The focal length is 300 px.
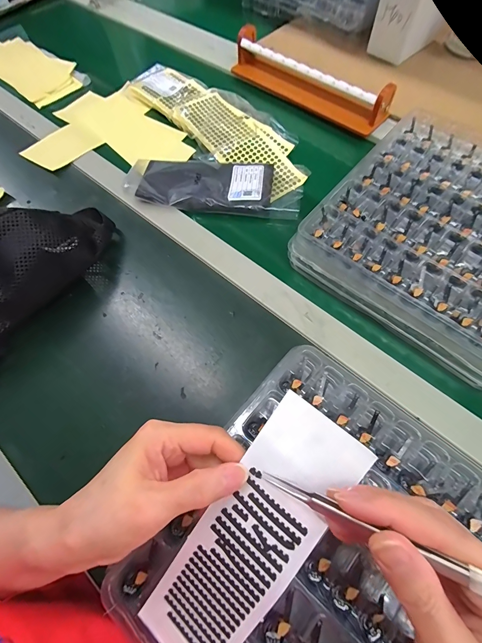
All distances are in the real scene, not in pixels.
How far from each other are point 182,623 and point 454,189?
18.73 inches

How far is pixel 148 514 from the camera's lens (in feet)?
0.556

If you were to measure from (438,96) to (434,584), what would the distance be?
2.121 feet

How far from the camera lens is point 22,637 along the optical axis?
191mm

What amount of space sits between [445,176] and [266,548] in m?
0.420

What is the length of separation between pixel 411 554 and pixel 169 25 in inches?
40.08

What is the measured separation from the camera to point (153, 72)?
56.7cm

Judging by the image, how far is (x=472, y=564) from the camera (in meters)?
0.126

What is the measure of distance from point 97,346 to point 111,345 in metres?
0.018

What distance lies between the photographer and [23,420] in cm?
32.0

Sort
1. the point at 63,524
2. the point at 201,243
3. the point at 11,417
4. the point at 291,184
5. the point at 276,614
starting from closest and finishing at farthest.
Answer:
the point at 63,524 → the point at 276,614 → the point at 11,417 → the point at 201,243 → the point at 291,184

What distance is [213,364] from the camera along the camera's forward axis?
338mm

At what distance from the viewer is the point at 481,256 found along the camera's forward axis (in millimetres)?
308

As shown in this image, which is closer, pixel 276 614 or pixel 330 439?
pixel 330 439

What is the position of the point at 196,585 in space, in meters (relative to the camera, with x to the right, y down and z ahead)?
(-0.029, 0.173, 0.199)

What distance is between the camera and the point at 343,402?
0.272 meters

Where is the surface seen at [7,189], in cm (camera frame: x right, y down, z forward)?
(-36.0, -20.4, 46.8)

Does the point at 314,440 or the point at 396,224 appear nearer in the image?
the point at 314,440

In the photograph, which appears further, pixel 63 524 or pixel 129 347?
pixel 129 347

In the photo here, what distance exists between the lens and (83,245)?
13.84 inches

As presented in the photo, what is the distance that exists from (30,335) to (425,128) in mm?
551

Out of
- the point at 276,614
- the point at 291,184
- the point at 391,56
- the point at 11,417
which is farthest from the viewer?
the point at 391,56

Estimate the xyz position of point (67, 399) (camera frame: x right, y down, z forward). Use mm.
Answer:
(-189, 85, 330)
